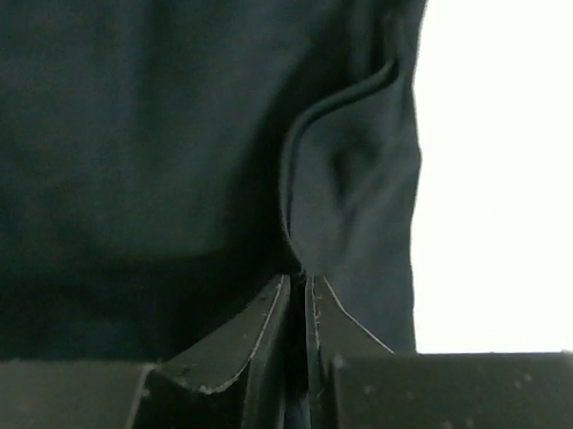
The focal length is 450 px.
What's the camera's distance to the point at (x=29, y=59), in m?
0.126 meters

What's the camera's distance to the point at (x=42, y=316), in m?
0.130 meters

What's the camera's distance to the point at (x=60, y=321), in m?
0.133 meters

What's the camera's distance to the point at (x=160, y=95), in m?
0.149 meters

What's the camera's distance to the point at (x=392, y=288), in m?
0.254 meters

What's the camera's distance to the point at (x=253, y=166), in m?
0.174 meters

